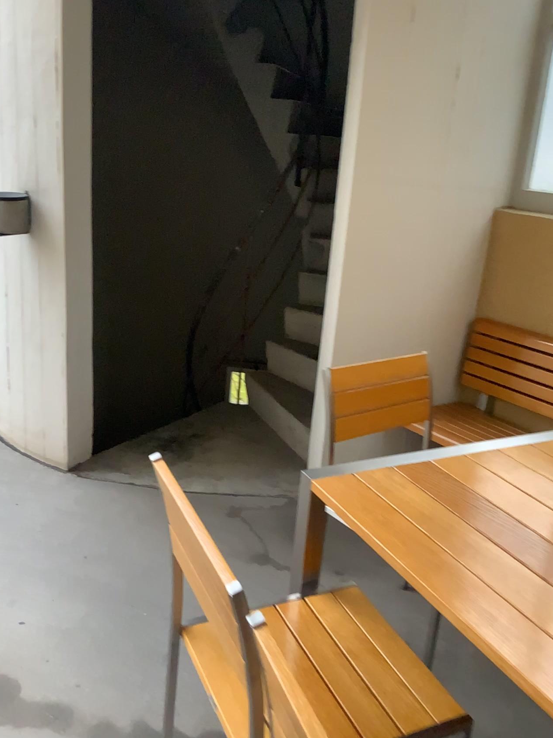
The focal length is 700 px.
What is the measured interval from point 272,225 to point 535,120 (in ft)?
5.40

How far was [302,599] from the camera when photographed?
164 centimetres

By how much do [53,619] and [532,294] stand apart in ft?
7.08

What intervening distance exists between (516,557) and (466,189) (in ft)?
6.29

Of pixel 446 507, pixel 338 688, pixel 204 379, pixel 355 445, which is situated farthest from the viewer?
pixel 204 379

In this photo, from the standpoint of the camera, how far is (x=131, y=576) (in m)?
2.36

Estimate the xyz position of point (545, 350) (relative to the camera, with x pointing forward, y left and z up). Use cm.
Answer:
(280, -108, 8)

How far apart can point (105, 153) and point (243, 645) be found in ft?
13.7

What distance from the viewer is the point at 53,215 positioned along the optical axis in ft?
8.95

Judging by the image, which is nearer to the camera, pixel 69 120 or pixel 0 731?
pixel 0 731

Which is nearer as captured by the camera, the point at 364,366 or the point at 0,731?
the point at 0,731

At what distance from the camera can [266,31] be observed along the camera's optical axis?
13.0ft

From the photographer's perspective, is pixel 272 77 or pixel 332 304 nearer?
pixel 332 304

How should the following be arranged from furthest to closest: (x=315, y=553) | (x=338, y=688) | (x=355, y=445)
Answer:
(x=355, y=445) > (x=315, y=553) > (x=338, y=688)

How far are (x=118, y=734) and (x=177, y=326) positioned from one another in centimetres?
243

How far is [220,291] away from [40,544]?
6.11 ft

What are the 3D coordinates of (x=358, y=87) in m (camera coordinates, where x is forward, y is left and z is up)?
(2.50, -0.30, 1.02)

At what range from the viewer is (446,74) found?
262cm

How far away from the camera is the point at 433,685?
1.37 m

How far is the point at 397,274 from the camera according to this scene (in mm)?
2809

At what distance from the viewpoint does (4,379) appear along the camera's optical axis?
3.23 meters

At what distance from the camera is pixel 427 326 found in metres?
2.98

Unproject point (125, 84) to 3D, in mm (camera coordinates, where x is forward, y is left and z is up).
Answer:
(4775, 1048, 1973)
